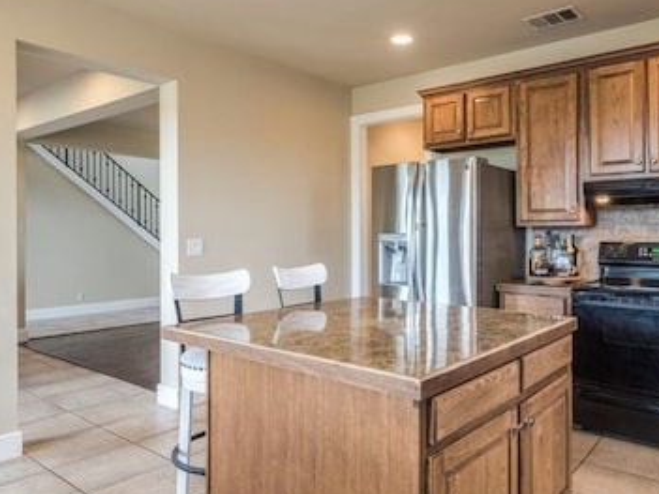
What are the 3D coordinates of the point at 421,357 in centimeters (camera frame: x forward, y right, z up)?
(147, 26, -31)

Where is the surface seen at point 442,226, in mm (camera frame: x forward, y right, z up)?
(3749, 830, 154)

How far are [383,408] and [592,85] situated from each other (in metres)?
2.89

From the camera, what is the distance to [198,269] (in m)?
3.94

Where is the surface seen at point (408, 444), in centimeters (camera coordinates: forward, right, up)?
(133, 21, -49)

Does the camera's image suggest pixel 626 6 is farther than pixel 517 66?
No

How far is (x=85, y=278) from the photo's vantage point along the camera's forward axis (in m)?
8.56

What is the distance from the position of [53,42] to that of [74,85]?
2.04 metres

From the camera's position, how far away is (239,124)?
13.7 feet

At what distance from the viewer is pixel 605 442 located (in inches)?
119

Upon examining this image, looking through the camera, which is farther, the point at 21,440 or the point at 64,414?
the point at 64,414

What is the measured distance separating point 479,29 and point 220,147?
2073 mm

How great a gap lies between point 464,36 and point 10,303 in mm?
3327

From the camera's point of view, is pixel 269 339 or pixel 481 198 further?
pixel 481 198

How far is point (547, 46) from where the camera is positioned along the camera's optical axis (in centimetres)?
375

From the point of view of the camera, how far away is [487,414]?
1.56 metres

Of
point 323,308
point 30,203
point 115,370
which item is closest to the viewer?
point 323,308

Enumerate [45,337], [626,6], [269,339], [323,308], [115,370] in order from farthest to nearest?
[45,337] > [115,370] > [626,6] > [323,308] > [269,339]

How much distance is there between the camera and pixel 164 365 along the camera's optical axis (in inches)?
160

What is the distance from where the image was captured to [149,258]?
9.31 meters

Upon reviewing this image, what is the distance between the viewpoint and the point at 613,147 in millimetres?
3210

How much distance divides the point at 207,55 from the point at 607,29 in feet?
9.40

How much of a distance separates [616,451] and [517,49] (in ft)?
9.48
